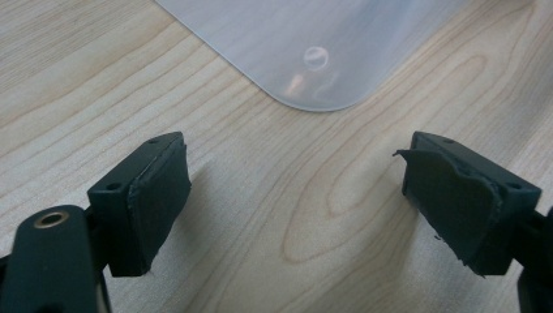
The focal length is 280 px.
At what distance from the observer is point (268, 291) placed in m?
0.088

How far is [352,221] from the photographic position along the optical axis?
0.321 ft

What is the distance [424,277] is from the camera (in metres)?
0.091

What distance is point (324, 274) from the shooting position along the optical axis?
91 mm

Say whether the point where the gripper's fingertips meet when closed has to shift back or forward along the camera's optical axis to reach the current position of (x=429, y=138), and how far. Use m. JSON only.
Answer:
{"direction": "back", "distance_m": 0.030}

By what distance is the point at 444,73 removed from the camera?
0.125 meters

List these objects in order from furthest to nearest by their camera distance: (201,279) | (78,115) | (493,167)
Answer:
(78,115) → (201,279) → (493,167)

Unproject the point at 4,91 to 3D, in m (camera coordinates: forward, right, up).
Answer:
(0.119, -0.115, 0.027)

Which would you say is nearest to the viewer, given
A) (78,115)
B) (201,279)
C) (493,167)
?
(493,167)

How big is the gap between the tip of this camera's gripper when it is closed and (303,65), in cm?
4.4

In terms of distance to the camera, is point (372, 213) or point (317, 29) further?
point (317, 29)

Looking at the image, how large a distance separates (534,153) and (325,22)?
0.103 meters

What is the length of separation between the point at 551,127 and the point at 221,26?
14.8 centimetres

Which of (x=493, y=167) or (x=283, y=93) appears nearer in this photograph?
(x=493, y=167)

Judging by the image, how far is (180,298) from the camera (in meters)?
0.087

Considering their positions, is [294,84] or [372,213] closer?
[372,213]

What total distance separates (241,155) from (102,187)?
52 millimetres

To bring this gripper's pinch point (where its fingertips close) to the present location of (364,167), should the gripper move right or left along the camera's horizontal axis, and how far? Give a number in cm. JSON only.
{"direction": "right", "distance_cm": 2.3}

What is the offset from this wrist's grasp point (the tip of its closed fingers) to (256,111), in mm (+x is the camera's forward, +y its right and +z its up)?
(4, -18, 20)

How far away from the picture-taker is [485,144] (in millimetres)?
111

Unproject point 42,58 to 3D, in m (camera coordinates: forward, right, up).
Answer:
(0.126, -0.105, 0.044)

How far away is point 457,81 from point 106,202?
138mm

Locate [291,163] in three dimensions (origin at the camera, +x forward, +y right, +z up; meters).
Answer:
(0.106, 0.006, -0.003)

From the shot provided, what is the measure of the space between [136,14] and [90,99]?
51 mm

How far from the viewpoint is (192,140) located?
0.110m

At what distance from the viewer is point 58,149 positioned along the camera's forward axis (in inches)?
4.25

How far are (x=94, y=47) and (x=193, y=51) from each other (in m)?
0.046
